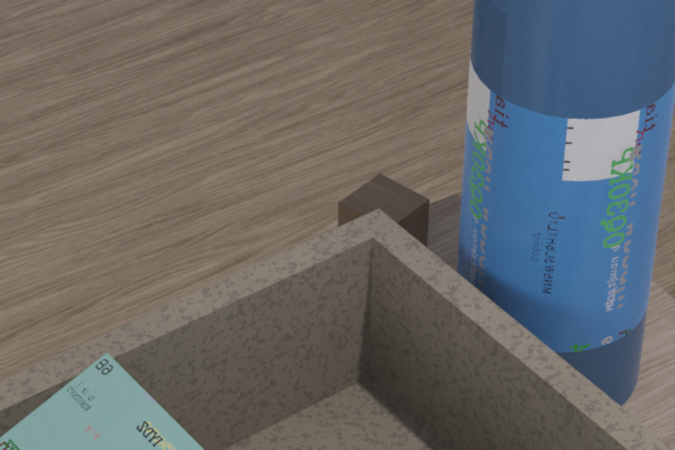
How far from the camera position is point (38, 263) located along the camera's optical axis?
2.028m

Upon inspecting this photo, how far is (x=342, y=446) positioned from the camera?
0.887m

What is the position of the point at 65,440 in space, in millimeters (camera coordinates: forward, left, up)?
(768, 91, -72)

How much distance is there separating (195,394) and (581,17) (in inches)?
8.08

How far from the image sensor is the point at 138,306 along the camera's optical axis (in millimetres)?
1984

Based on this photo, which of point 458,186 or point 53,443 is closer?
point 53,443

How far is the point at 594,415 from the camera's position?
798 millimetres

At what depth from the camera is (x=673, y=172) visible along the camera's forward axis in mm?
2146

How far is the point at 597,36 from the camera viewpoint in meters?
0.786

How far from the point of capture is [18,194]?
2105mm

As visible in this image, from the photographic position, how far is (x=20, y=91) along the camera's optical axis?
2.233m

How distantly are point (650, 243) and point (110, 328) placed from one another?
1.140 metres

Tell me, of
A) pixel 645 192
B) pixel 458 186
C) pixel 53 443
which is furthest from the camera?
pixel 458 186

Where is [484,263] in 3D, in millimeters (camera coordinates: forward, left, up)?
(867, -56, -15)

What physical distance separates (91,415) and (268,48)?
1544mm

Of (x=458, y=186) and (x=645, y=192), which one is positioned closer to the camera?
(x=645, y=192)

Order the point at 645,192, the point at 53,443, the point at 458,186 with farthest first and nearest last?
1. the point at 458,186
2. the point at 645,192
3. the point at 53,443

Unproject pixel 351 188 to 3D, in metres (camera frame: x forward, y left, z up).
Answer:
(2.119, -0.013, 0.034)

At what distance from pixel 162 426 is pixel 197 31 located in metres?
1.582

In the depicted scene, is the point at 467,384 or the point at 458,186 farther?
the point at 458,186

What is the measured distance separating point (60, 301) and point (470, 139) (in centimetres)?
117.9

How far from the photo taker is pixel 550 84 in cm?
80.1

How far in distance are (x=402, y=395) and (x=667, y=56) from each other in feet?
0.595
